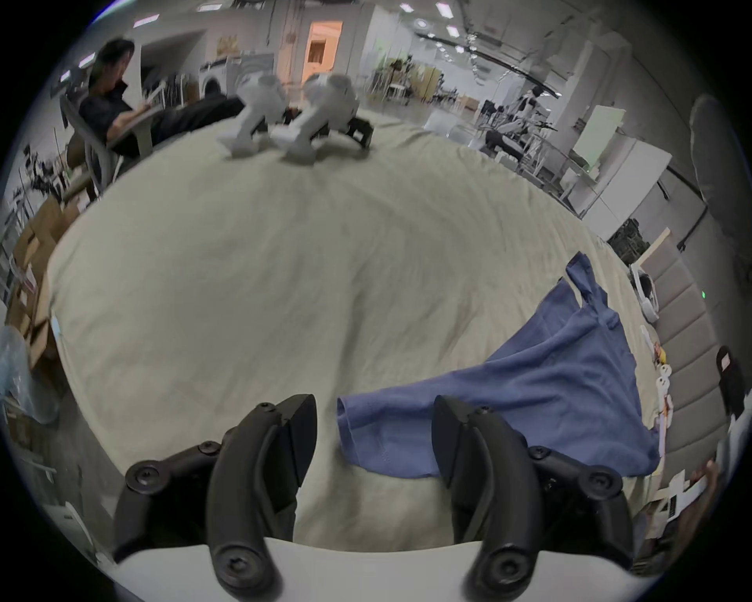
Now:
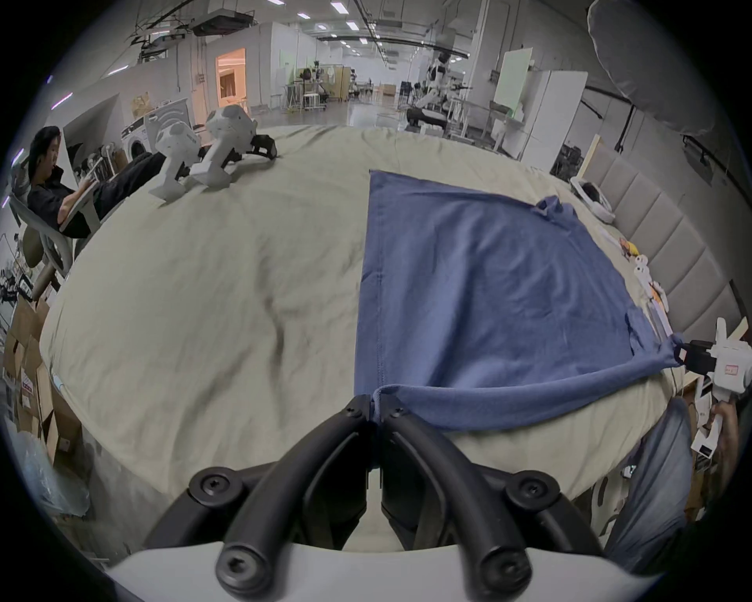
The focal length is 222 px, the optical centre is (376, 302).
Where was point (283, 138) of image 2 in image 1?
[376, 127]
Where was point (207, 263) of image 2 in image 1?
[276, 268]
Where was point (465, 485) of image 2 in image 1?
on the gripper
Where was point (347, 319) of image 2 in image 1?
hidden
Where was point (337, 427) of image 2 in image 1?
on the gripper
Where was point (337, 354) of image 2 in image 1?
hidden
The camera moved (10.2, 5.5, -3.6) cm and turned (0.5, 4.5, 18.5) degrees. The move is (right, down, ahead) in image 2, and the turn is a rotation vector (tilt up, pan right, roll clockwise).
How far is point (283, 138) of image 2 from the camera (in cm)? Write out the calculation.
In image 1: (376, 127)
Lens distortion: too large to triangulate
Estimated depth ≈ 58.3 cm
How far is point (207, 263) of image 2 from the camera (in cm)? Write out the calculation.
In image 1: (276, 268)
Lens distortion: too large to triangulate
Estimated depth ≈ 24.1 cm
